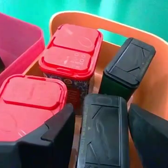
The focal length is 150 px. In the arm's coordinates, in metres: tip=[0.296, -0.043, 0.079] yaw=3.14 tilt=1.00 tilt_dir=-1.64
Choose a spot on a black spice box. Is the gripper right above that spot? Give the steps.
Black spice box: at (101, 126)
Where the gripper would land: (100, 111)
Error right in the image ≈ -0.001 m
Error up in the image ≈ -0.014 m
Image right, in the arm's axes = (cos(yaw), sin(yaw)) = (cos(3.14), sin(3.14)) = (-1.000, 0.002)
Image up, in the arm's axes = (-sin(yaw), cos(yaw)) = (-0.002, -1.000)
Move = error right * image right + error up * image up = -0.001 * (-1.000, 0.002) + (-0.014) * (-0.002, -1.000) = (0.001, 0.014) m
Target = tip + move = (0.296, -0.043) + (0.001, 0.014) = (0.297, -0.029) m
Distance to move = sqrt(0.001^2 + 0.014^2) = 0.014 m
Lined up (within 0.02 m)? 0.014 < 0.02, so yes
